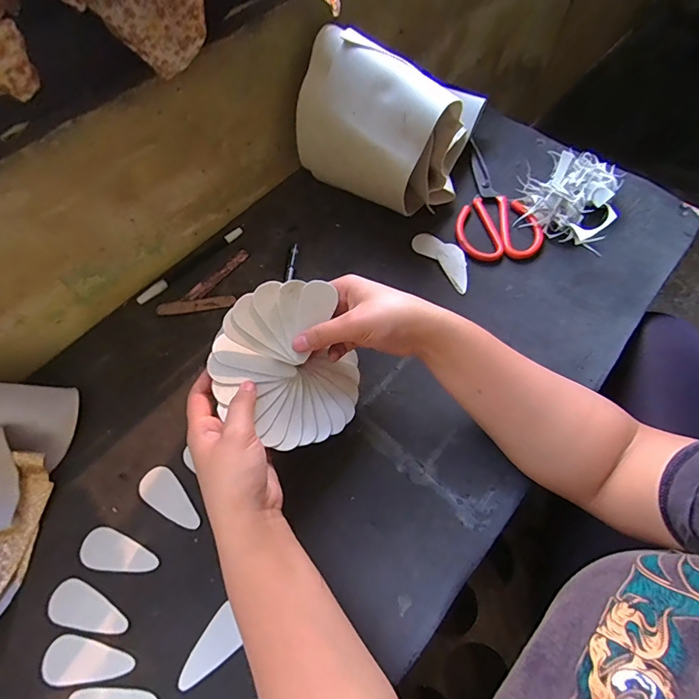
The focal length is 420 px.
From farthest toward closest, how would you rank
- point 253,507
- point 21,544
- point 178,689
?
point 21,544, point 178,689, point 253,507

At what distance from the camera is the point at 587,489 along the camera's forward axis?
348 millimetres

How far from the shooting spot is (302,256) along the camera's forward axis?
0.51m

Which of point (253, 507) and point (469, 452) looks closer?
point (253, 507)

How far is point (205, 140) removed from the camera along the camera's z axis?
0.45 m

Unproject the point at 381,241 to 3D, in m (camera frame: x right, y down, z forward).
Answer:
(0.039, -0.134, 0.521)

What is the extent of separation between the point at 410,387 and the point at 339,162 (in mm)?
271

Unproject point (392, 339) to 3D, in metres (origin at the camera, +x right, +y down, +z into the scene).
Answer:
(0.035, -0.008, 0.340)

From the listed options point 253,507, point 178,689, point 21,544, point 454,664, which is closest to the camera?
point 253,507

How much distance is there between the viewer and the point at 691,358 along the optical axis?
1.488 ft

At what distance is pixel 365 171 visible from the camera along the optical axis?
46.9 cm

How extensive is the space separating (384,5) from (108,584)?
27.61 inches

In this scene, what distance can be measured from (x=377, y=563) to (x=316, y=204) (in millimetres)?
417

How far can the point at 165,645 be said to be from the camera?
336mm

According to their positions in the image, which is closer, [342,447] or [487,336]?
[487,336]

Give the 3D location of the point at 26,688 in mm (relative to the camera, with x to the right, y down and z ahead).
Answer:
(-249, 261, 323)

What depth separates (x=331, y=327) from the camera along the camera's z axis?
338mm

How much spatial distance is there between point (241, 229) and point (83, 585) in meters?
0.40

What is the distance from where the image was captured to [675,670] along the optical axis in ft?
0.73

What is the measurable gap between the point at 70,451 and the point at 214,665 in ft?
0.78

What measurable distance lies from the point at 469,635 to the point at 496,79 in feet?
3.28

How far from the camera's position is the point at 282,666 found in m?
0.27

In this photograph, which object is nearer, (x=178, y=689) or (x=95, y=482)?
(x=178, y=689)
